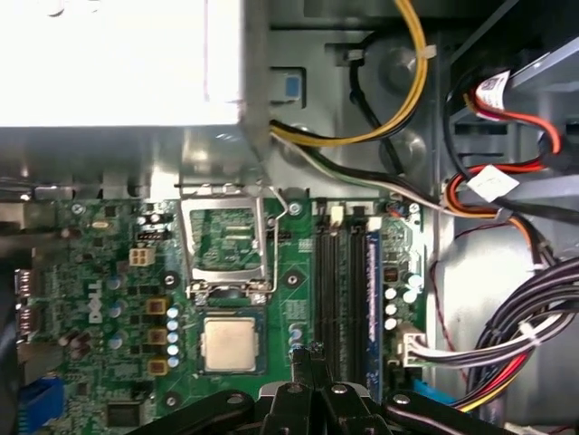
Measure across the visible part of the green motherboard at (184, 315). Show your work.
Physical span ~ 23.7 cm
Edge pixels: (41, 318), (424, 311)
Apparent span = sqrt((424 - 41)**2 + (318 - 311)**2) = 383 px
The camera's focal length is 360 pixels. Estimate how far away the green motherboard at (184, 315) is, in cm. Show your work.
Distance from the camera = focal length * physical span / apparent span = 360 * 23.7 / 383 = 22.3 cm
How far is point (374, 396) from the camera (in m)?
0.196
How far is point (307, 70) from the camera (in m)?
0.229
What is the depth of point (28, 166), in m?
0.141
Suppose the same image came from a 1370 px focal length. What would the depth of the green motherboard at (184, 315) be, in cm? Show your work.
Distance from the camera = focal length * physical span / apparent span = 1370 * 23.7 / 383 = 84.8 cm
